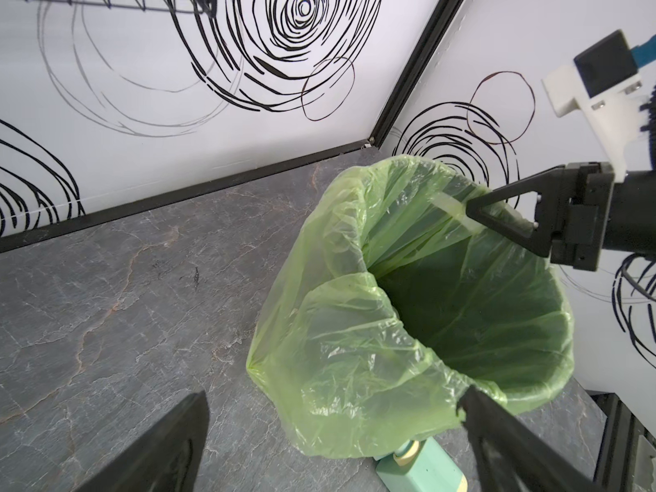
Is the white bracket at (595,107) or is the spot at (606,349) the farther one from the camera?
spot at (606,349)
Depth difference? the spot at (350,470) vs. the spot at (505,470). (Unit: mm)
253
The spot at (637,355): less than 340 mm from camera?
No
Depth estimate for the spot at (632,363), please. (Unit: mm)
490
